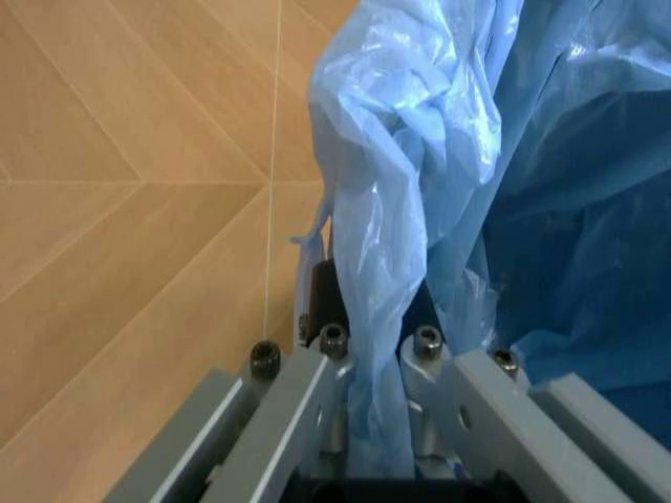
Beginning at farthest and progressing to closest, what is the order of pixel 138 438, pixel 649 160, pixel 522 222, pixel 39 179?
pixel 39 179 > pixel 138 438 > pixel 522 222 > pixel 649 160

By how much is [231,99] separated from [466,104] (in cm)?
59.6

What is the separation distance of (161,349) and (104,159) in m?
0.280

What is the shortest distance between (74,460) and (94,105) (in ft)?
1.464

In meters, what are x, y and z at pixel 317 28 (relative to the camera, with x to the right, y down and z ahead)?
(-0.035, -0.353, 0.706)

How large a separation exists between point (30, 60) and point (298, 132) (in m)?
0.513

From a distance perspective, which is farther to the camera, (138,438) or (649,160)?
(138,438)

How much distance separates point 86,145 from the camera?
563 mm

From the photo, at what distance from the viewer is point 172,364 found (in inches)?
17.49

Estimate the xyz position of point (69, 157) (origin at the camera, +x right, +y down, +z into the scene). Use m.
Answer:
(-0.434, -0.120, 0.552)

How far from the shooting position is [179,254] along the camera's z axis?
1.647 feet

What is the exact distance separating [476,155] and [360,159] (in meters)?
0.042

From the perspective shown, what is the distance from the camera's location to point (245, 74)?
0.646m

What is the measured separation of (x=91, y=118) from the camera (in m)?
0.584

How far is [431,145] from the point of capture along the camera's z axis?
0.098 meters

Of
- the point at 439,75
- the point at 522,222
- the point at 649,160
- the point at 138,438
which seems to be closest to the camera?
the point at 439,75

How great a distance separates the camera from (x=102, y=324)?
1.497ft

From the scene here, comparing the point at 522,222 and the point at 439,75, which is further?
the point at 522,222

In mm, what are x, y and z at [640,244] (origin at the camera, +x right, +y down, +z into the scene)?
(162, -4, 179)

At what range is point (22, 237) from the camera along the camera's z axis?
0.495 m

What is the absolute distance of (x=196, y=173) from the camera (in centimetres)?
55.7

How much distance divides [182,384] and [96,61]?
513 millimetres
